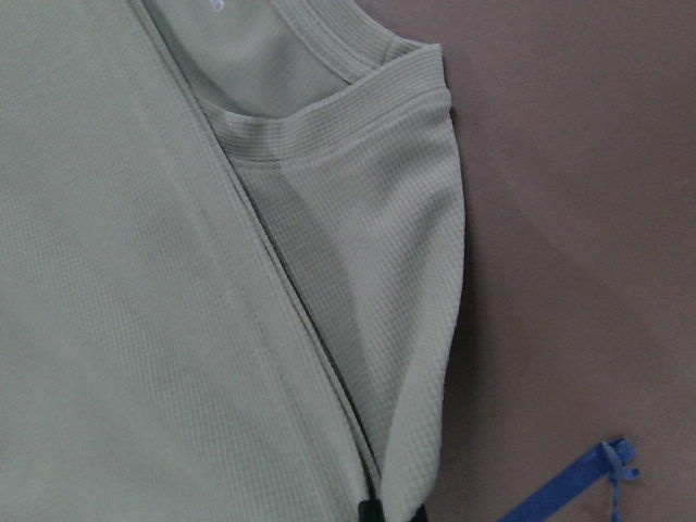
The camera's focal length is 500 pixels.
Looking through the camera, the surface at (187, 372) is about 0.205 meters away.
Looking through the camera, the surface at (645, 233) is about 0.183 meters away.
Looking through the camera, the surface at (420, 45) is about 0.199 meters away.
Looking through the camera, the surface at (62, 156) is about 0.234 meters away.
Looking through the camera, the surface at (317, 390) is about 0.185 meters away.
